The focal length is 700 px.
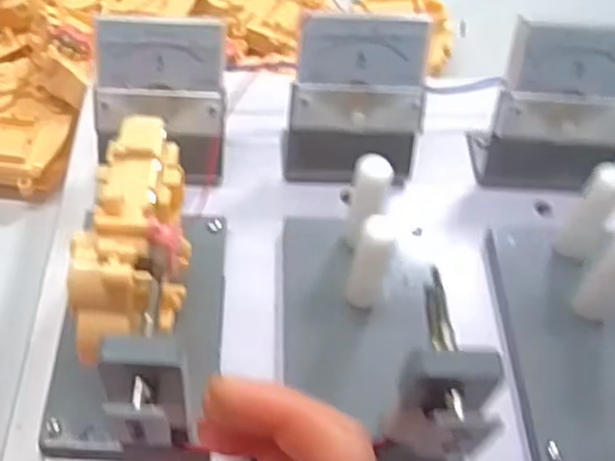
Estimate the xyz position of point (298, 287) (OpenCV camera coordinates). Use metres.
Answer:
(-0.006, 0.026, 0.325)

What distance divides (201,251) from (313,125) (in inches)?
3.31

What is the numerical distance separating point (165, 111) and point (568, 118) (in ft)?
0.641

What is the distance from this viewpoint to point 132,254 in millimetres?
239

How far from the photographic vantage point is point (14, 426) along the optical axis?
0.275m

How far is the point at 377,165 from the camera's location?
12.05 inches

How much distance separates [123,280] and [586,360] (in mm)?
202

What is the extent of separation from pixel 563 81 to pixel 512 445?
17.4 cm

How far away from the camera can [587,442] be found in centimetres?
29.5

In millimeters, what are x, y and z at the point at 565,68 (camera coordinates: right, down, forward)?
(120, -77, 359)

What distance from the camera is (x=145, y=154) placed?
0.881 ft

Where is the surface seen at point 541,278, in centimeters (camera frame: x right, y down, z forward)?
(10.4, 2.2, 33.8)

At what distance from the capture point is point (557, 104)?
0.364 meters

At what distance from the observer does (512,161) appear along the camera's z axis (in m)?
0.389

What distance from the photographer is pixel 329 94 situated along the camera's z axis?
350 millimetres

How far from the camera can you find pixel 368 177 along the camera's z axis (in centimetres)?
30.6
